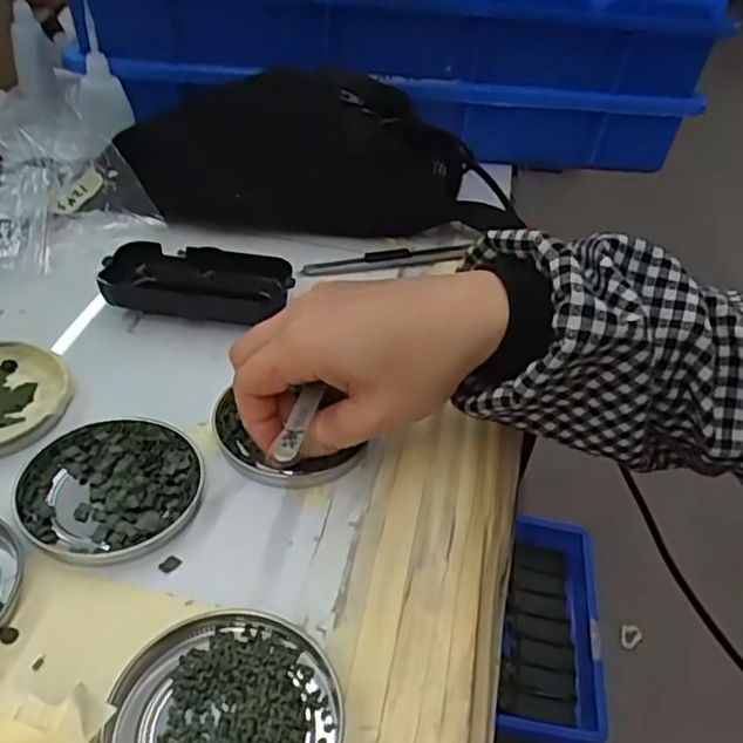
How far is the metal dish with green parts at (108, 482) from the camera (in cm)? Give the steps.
Opposite edges: (13, 491), (202, 491)
True size ~ 8.6 cm
Apparent size = 202 - 13 = 189 px
Focal length ~ 690 px
Distance = focal length * true size / apparent size = 690 * 8.6 / 189 = 31.4 cm
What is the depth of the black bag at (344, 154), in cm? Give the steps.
Opposite edges: (114, 144), (487, 173)
True size ~ 27.1 cm
Apparent size = sqrt((487 - 114)**2 + (173 - 144)**2) = 374 px
Distance = focal length * true size / apparent size = 690 * 27.1 / 374 = 50.0 cm
